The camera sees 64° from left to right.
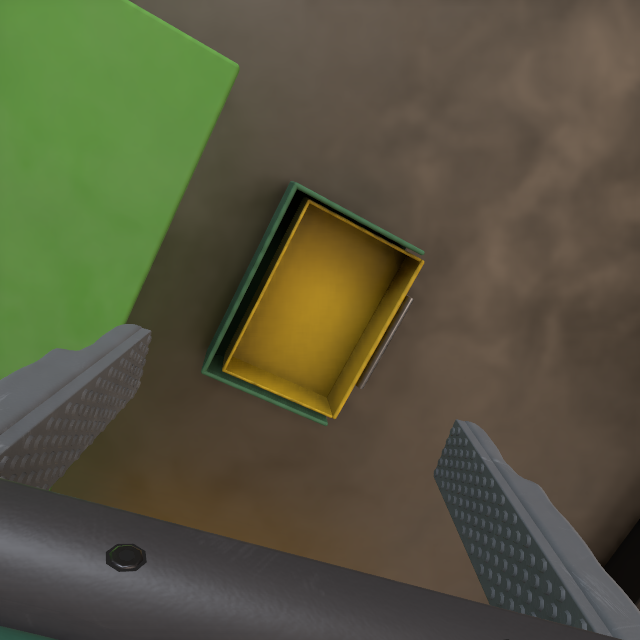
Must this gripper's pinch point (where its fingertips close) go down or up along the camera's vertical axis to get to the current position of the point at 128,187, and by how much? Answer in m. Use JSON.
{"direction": "up", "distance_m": 0.093}

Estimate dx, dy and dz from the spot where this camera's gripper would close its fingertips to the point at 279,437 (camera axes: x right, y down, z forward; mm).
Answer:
(-22, 57, 199)

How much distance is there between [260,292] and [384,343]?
9.0 centimetres

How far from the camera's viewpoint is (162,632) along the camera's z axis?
54 mm

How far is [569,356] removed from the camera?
39.2cm

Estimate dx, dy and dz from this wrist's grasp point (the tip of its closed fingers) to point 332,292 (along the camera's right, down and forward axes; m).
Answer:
(0.016, -0.049, 0.167)

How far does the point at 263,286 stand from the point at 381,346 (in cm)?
8.9

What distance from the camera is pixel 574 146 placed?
34.7 cm

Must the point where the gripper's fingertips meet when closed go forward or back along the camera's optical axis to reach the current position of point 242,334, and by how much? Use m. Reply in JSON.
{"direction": "forward", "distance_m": 0.138}

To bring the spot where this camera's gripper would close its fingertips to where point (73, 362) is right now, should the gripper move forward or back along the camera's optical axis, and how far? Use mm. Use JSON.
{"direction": "back", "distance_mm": 51}

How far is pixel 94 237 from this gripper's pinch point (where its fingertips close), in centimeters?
13.7

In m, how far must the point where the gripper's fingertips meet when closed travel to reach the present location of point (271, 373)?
0.180

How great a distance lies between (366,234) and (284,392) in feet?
0.386

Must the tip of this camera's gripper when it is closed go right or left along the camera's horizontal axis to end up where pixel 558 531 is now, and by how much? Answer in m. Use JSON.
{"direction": "right", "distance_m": 0.065}

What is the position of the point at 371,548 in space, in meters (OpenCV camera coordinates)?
(0.042, 0.186, 0.420)

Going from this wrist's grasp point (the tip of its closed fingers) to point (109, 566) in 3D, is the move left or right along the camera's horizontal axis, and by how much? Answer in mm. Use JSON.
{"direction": "left", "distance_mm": 17}

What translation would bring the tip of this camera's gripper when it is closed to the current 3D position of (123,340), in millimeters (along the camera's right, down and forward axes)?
(-52, -24, -26)

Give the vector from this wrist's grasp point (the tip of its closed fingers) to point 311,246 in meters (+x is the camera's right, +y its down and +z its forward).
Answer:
(0.002, -0.079, 0.157)

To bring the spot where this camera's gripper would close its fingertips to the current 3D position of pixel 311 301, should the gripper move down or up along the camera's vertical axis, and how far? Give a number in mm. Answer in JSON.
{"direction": "up", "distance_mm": 43}

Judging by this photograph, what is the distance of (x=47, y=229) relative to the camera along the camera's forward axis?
243 mm
